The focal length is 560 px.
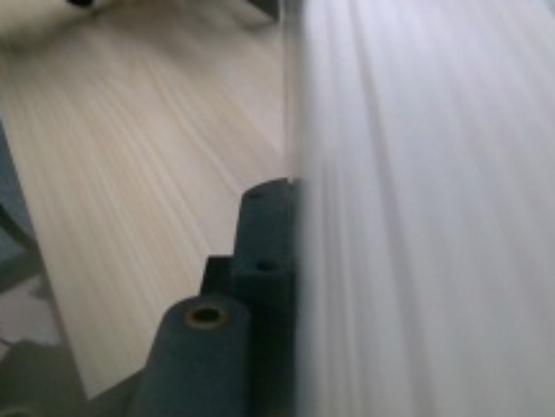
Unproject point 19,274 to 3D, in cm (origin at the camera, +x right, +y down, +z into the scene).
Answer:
(-18.6, 4.7, 40.1)

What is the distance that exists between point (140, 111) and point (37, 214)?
72mm

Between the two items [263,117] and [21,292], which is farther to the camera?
[21,292]

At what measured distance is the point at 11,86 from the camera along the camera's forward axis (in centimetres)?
31.6

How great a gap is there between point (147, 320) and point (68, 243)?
2.24 inches

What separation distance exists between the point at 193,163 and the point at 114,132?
0.052 metres

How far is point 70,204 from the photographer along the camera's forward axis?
0.247m

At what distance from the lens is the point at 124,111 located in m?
0.282

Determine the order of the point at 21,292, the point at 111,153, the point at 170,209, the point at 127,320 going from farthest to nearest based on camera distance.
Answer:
1. the point at 21,292
2. the point at 111,153
3. the point at 170,209
4. the point at 127,320

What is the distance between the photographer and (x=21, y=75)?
1.053ft

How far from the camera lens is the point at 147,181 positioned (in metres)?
0.248

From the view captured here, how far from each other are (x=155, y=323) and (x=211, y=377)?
145 millimetres

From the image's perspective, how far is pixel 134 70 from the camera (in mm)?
305

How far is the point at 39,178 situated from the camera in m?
0.261

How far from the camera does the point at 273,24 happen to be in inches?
12.20

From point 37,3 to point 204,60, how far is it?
0.513 feet

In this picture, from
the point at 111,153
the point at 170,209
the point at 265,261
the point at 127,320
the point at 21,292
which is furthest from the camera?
the point at 21,292

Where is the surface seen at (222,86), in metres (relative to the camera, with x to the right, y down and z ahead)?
(-0.028, -0.062, 0.283)

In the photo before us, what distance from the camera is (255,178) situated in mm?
237

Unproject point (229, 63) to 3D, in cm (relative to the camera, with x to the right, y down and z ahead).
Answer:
(-2.5, -7.7, 29.4)

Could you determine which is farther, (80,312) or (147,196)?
(147,196)

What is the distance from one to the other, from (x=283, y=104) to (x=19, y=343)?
181mm

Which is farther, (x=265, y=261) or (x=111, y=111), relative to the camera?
(x=111, y=111)
